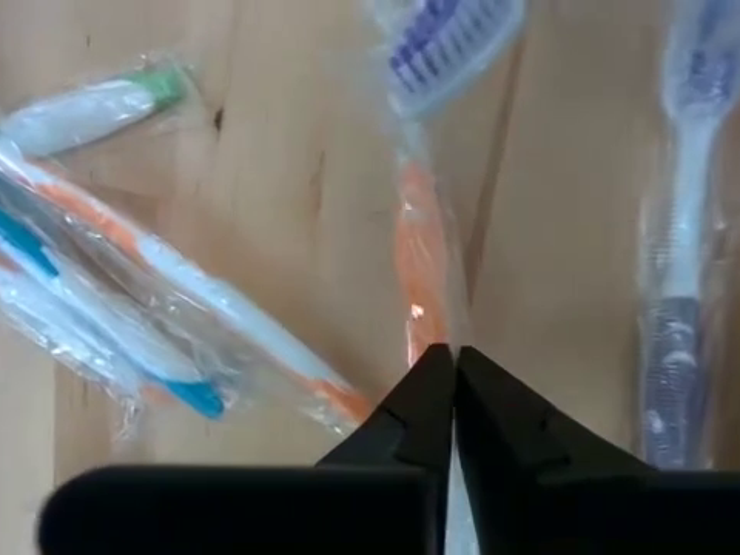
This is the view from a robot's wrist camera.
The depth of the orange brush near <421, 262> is 4.8 inches.
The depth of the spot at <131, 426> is 6.5 inches.
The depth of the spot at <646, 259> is 4.1 inches.
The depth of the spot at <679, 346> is 4.1 inches.
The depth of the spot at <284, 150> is 5.2 inches.
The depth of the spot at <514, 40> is 4.3 inches.
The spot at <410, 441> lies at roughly 2.5 inches from the camera.
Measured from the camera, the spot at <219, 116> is 5.4 inches away.
